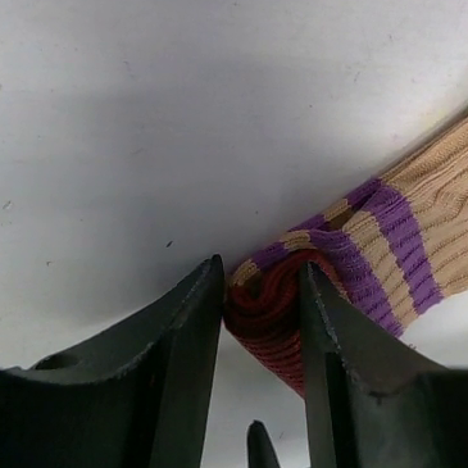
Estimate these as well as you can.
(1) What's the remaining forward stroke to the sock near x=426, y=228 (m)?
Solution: The sock near x=426, y=228: 0.021 metres.
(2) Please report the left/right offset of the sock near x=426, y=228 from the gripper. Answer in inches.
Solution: Around 2.2 inches to the right.
